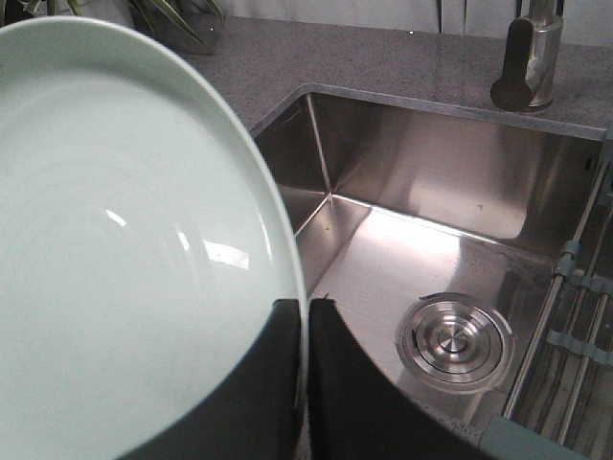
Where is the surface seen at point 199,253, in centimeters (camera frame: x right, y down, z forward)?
(-3.4, 1.3, 14.9)

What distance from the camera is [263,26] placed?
33.99 inches

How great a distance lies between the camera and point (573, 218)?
0.565 meters

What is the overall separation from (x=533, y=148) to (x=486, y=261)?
176 millimetres

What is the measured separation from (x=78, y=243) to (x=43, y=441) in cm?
6.2

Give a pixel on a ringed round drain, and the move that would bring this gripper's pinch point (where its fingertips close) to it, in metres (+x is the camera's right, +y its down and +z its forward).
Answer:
[452, 339], offset (0.177, 0.124, 0.461)

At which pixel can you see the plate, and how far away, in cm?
[125, 241], 15.4 cm

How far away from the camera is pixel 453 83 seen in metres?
0.600

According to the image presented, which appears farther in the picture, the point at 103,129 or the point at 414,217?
the point at 414,217

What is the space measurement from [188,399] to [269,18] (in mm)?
855

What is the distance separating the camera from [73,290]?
6.13 inches

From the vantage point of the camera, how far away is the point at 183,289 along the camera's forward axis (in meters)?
0.148

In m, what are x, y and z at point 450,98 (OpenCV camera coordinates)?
(0.174, -0.140, 0.579)

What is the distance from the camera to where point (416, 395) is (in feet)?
1.782

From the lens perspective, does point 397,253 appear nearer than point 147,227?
No

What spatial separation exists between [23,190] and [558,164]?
53.1cm

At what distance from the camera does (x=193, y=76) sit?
138mm

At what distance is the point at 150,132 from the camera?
6.09 inches

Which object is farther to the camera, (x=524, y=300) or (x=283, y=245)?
(x=524, y=300)
